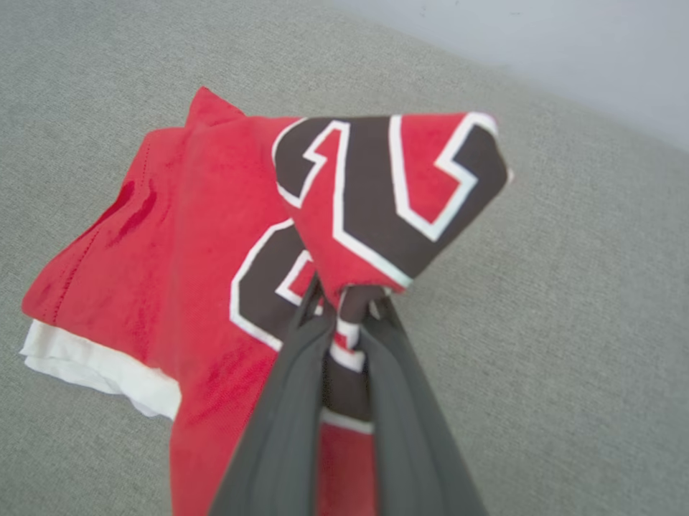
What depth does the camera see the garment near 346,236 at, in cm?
about 8.3 centimetres

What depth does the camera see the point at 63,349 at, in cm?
about 18.3 centimetres

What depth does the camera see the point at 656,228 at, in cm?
about 25.5 centimetres

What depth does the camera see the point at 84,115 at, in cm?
about 25.6 centimetres

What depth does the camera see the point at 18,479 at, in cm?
about 18.0 centimetres

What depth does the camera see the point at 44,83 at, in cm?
about 26.9 centimetres

